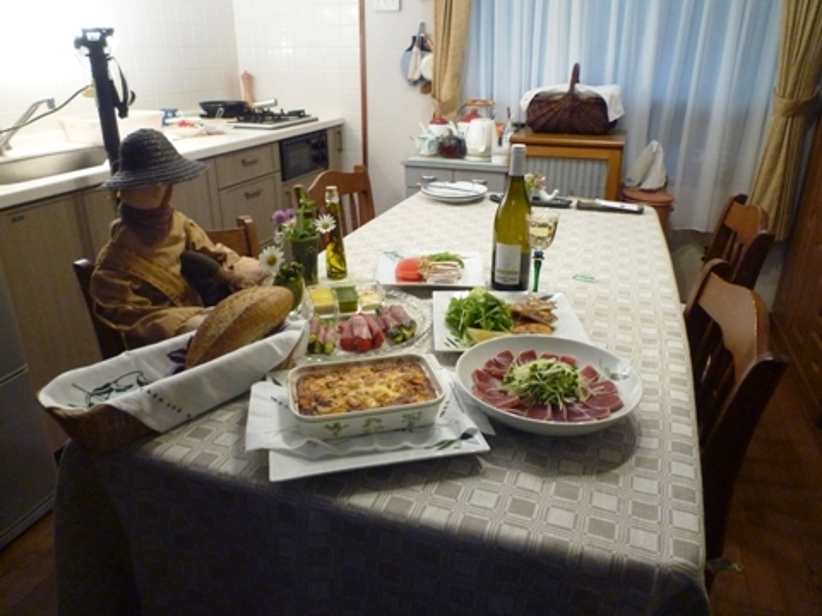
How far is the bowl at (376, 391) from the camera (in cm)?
80.6
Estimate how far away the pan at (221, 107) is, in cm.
284.5
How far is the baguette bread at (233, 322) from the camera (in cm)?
94.9
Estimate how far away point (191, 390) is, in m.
0.797
